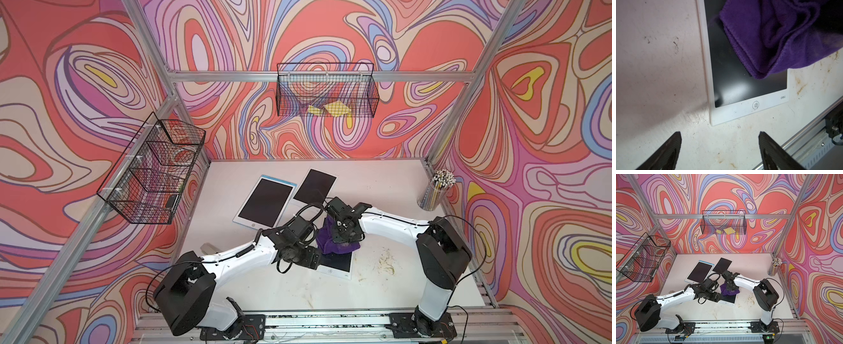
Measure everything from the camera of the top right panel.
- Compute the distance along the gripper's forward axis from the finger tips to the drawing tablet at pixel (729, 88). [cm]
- 6.1 cm
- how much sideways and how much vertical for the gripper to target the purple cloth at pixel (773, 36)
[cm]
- 7.8 cm right; 8.3 cm up
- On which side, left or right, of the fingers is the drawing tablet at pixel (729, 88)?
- right
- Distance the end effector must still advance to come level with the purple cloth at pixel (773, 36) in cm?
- 8.6 cm
